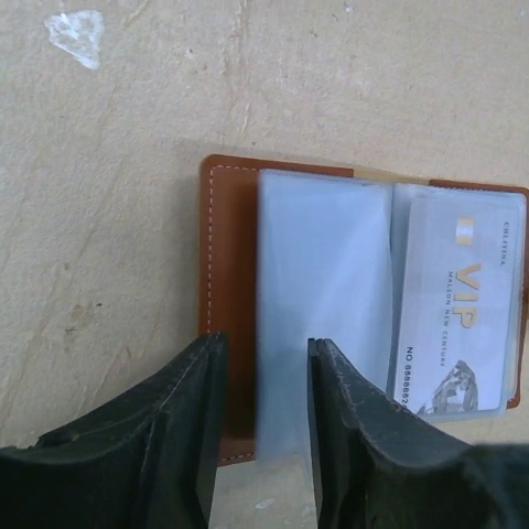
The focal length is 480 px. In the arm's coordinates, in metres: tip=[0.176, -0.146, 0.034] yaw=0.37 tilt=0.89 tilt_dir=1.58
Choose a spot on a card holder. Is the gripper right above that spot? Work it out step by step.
Card holder: at (227, 171)
Going straight down, the gripper lands at: (254, 339)
Offset right in the image: about -0.009 m
Offset up in the image: about 0.055 m
Image right, in the arm's axes = (cos(yaw), sin(yaw)) = (cos(0.37), sin(0.37)) = (0.932, 0.362)
Image up, in the arm's axes = (-sin(yaw), cos(yaw)) = (-0.362, 0.932)
Move = offset right * image right + offset up * image up = -0.009 * (0.932, 0.362) + 0.055 * (-0.362, 0.932) = (-0.028, 0.048) m
New position = tip + move = (0.176, -0.146) + (-0.028, 0.048) = (0.148, -0.098) m
Length of the move = sqrt((-0.028)^2 + 0.048^2) = 0.056 m
Lined up (within 0.02 m)? 0.056 >= 0.02, so no
